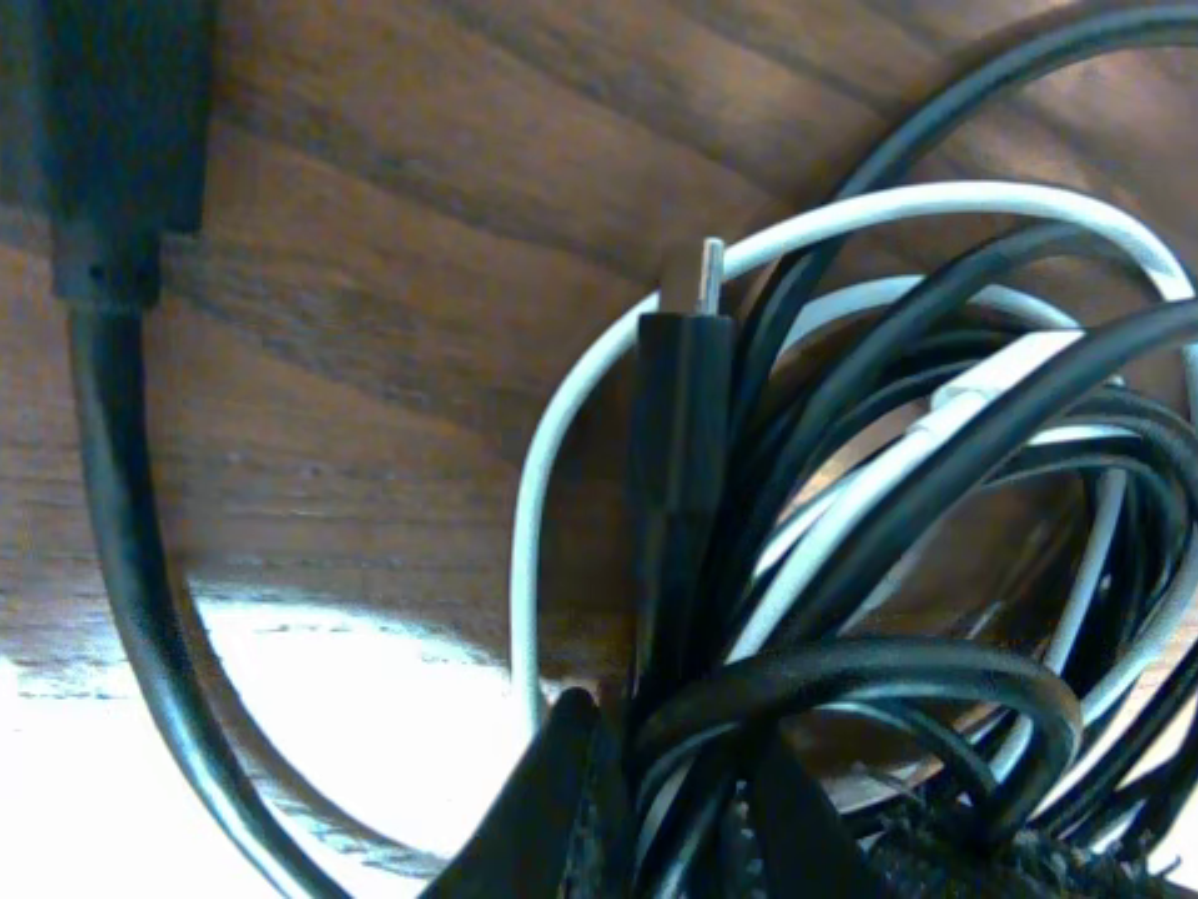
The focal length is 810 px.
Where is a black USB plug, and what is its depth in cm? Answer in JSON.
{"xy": [687, 333], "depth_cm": 7.4}
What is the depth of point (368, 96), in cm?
6.7
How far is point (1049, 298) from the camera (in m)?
0.110
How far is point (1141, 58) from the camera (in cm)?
10.1
